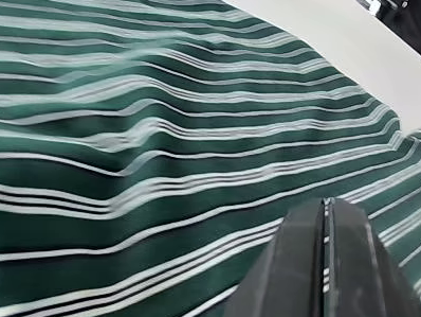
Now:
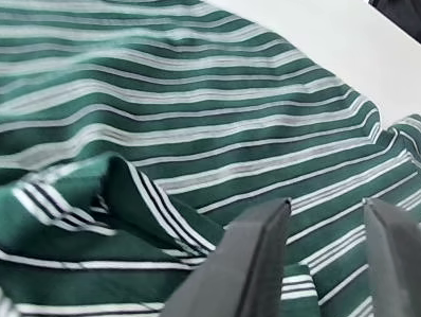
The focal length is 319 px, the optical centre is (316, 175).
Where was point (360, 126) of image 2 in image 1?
[381, 133]
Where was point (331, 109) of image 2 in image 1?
[354, 116]
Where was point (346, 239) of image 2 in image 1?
hidden
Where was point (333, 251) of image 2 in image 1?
hidden
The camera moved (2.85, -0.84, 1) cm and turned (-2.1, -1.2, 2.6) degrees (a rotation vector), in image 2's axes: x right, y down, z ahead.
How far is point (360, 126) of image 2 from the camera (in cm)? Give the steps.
Match in image 1: (381, 133)
Lens distortion: small
Corrected for the turn = (381, 133) rotated by (2.1, 1.2, -2.6) degrees = (386, 118)
Disparity in x = 386 − 360 = 26 px
Pixels from centre = 386 − 316 = 70 px
Depth = (focal length × move right − pixels from centre × move ahead) / disparity = (319 × 2.85 − 70 × 1) / 26 = (909.15 − 70) / 26 = 839.15 / 26 = 32.3 cm
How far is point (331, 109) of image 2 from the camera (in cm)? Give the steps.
Match in image 1: (354, 116)
Lens distortion: small
Corrected for the turn = (354, 116) rotated by (2.1, 1.2, -2.6) degrees = (358, 102)
Disparity in x = 358 − 331 = 27 px
Pixels from centre = 358 − 316 = 42 px
Depth = (focal length × move right − pixels from centre × move ahead) / disparity = (319 × 2.85 − 42 × 1) / 27 = (909.15 − 42) / 27 = 867.15 / 27 = 32.1 cm
